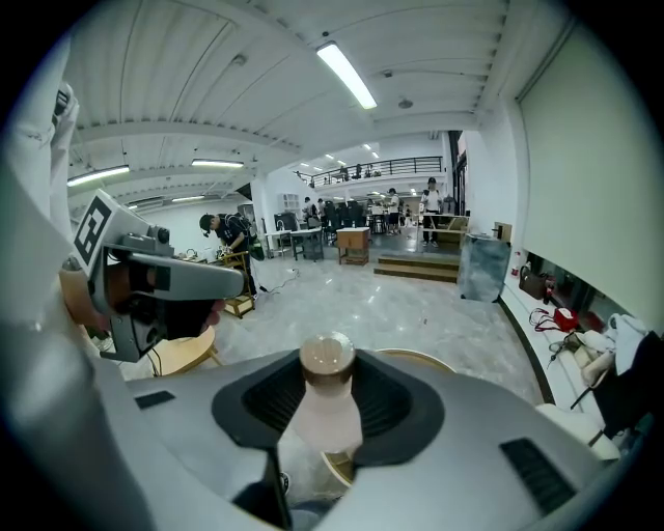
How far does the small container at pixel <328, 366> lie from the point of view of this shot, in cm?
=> around 8.4 centimeters
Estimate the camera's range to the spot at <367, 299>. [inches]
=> around 77.4 inches
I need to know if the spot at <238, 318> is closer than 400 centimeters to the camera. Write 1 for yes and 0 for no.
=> 1
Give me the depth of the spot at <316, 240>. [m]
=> around 3.839 meters
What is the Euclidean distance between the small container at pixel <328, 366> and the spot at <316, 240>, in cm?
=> around 386.9 centimeters
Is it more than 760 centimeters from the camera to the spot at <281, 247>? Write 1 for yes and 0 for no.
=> 0
